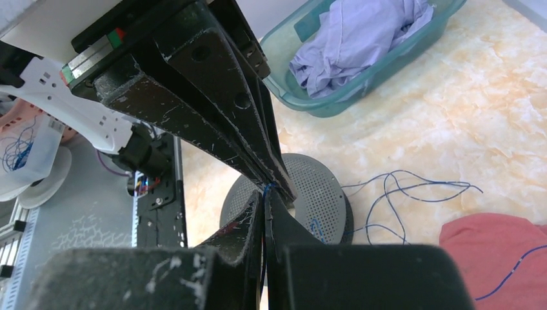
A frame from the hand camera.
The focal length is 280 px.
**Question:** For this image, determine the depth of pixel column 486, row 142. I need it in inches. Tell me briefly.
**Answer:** 16in from the camera.

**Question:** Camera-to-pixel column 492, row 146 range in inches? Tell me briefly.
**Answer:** I'd say 16in.

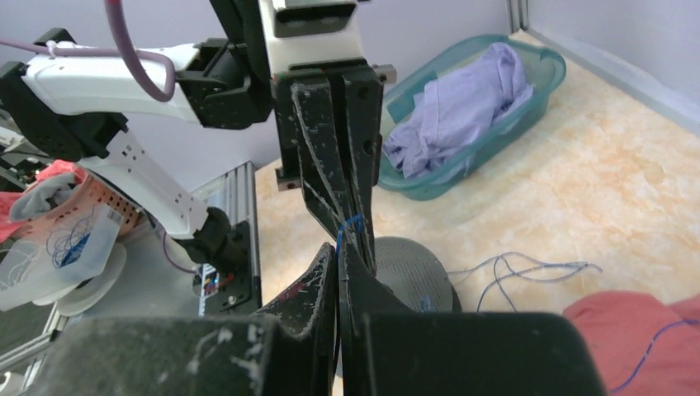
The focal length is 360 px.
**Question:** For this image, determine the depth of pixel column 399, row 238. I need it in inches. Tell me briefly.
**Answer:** 20in from the camera.

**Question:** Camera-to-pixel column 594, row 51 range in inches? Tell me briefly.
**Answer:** I'd say 26in.

